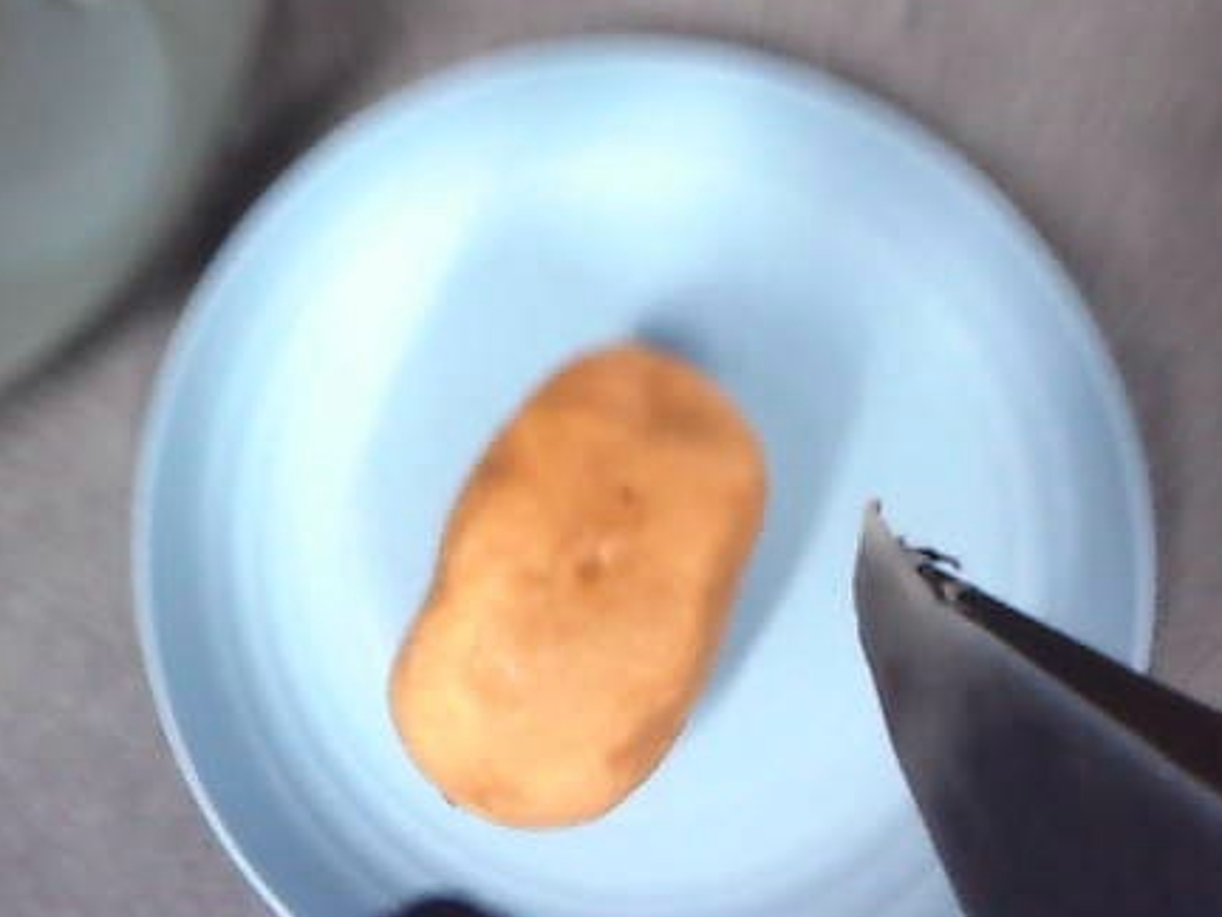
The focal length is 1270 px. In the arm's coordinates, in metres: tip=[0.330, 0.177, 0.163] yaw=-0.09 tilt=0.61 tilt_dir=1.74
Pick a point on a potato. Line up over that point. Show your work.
Potato: at (586, 587)
Where the gripper would land: (519, 585)
Offset right in the picture ≈ 0.012 m
Offset up in the picture ≈ 0.000 m
Picture right, in the arm's axes = (cos(yaw), sin(yaw)) = (cos(-0.09), sin(-0.09)) = (0.996, -0.090)
Picture up, in the arm's axes = (-sin(yaw), cos(yaw)) = (0.090, 0.996)
Move = offset right × picture right + offset up × picture up = 0.012 × (0.996, -0.090) + 0.000 × (0.090, 0.996) = (0.012, -0.001) m
Target = tip + move = (0.330, 0.177) + (0.012, -0.001) = (0.342, 0.176) m
Length of the move = √(0.012² + (-0.001)²) = 0.012 m
Lined up already (within 0.02 m)? 0.012 < 0.02, so yes
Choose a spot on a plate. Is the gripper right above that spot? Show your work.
Plate: at (349, 360)
Where the gripper would land: (519, 585)
Offset right in the picture ≈ -0.043 m
Offset up in the picture ≈ 0.051 m
Picture right, in the arm's axes = (cos(yaw), sin(yaw)) = (cos(-0.09), sin(-0.09)) = (0.996, -0.090)
Picture up, in the arm's axes = (-sin(yaw), cos(yaw)) = (0.090, 0.996)
Move = offset right × picture right + offset up × picture up = -0.043 × (0.996, -0.090) + 0.051 × (0.090, 0.996) = (-0.038, 0.055) m
Target = tip + move = (0.330, 0.177) + (-0.038, 0.055) = (0.292, 0.232) m
Length of the move = √((-0.038)² + 0.055²) = 0.067 m
Lined up (within 0.02 m)? 0.067 ≥ 0.02, so no
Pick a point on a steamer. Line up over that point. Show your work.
Steamer: at (66, 75)
Where the gripper would land: (519, 585)
Offset right in the picture ≈ -0.075 m
Offset up in the picture ≈ 0.089 m
Picture right, in the arm's axes = (cos(yaw), sin(yaw)) = (cos(-0.09), sin(-0.09)) = (0.996, -0.090)
Picture up, in the arm's axes = (-sin(yaw), cos(yaw)) = (0.090, 0.996)
Move = offset right × picture right + offset up × picture up = -0.075 × (0.996, -0.090) + 0.089 × (0.090, 0.996) = (-0.067, 0.095) m
Target = tip + move = (0.330, 0.177) + (-0.067, 0.095) = (0.263, 0.272) m
Length of the move = √((-0.067)² + 0.095²) = 0.116 m
Lined up already (within 0.02 m)? 0.116 ≥ 0.02, so no
